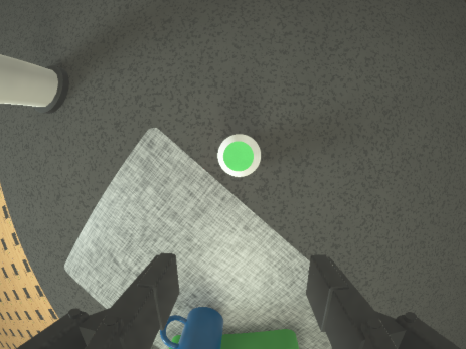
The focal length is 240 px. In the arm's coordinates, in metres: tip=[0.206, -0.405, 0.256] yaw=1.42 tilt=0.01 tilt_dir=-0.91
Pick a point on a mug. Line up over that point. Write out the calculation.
Mug: pixel (197, 340)
Going straight down, the gripper lands at: (245, 193)
Offset right in the image ≈ -0.067 m
Offset up in the image ≈ -0.203 m
Image right, in the arm's axes = (cos(yaw), sin(yaw)) = (cos(1.42), sin(1.42)) = (0.150, 0.989)
Image up, in the arm's axes = (-sin(yaw), cos(yaw)) = (-0.989, 0.150)
Move = offset right × image right + offset up × image up = -0.067 × (0.150, 0.989) + (-0.203) × (-0.989, 0.150) = (0.191, -0.097) m
Goal = tip + move = (0.206, -0.405) + (0.191, -0.097) = (0.397, -0.502) m
Distance to move = √(0.191² + (-0.097)²) = 0.214 m
Lined up before the move (within 0.02 m)? 0.214 ≥ 0.02, so no
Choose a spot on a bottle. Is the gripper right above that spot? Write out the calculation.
Bottle: pixel (239, 155)
Going straight down, the gripper lands at: (245, 193)
Offset right in the image ≈ -0.006 m
Offset up in the image ≈ 0.059 m
Image right, in the arm's axes = (cos(yaw), sin(yaw)) = (cos(1.42), sin(1.42)) = (0.150, 0.989)
Image up, in the arm's axes = (-sin(yaw), cos(yaw)) = (-0.989, 0.150)
Move = offset right × image right + offset up × image up = -0.006 × (0.150, 0.989) + 0.059 × (-0.989, 0.150) = (-0.059, 0.003) m
Goal = tip + move = (0.206, -0.405) + (-0.059, 0.003) = (0.147, -0.402) m
Distance to move = √((-0.059)² + 0.003²) = 0.059 m
Lined up (within 0.02 m)? 0.059 ≥ 0.02, so no
